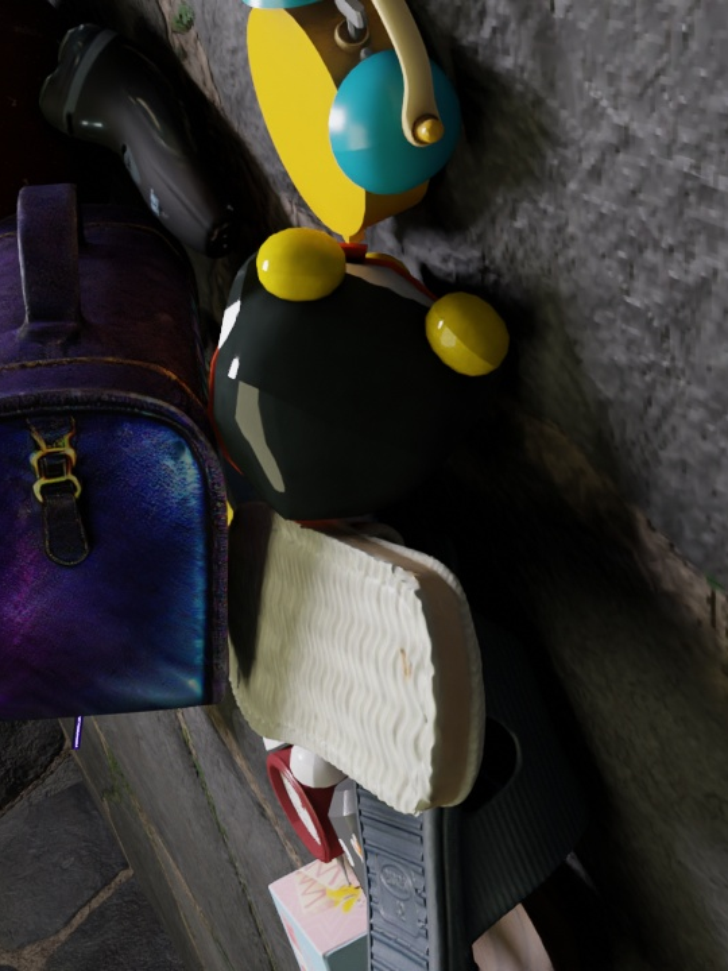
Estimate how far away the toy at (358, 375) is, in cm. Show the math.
Edge pixels: (396, 260), (280, 516)
True span ~ 10.5 cm
Span in pixels = sqrt((396 - 280)**2 + (516 - 260)**2) = 281 px
Focal length ~ 1240 px
Depth = focal length * true span / span in pixels = 1240 * 10.5 / 281 = 46.3 cm
